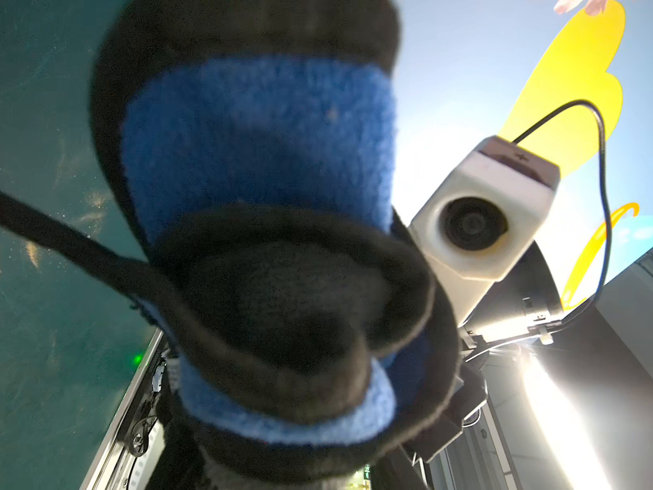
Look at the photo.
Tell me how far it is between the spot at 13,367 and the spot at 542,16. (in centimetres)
63.1 cm.
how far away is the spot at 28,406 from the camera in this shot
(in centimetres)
17.8 cm.
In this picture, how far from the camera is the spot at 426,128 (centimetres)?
46.4 cm.
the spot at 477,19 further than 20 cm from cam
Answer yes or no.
Yes.
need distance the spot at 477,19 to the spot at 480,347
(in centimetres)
38.1 cm.
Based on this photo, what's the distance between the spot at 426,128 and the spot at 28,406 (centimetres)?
55.4 cm.
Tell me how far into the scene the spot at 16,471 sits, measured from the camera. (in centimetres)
17.2 cm.
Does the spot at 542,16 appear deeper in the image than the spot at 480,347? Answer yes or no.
Yes.
